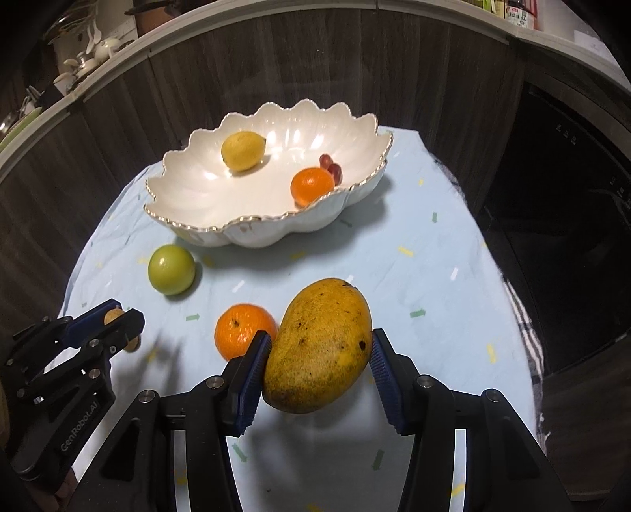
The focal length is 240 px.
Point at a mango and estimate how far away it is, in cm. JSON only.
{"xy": [323, 345], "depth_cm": 9.7}
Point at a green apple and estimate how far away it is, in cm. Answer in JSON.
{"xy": [172, 264], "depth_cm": 18.5}
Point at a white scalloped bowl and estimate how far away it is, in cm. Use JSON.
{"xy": [211, 206], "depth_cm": 26.9}
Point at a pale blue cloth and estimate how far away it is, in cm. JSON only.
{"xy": [314, 462], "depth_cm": 12.4}
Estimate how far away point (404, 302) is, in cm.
18.6
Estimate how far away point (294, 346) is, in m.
0.099
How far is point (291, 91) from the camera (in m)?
0.485
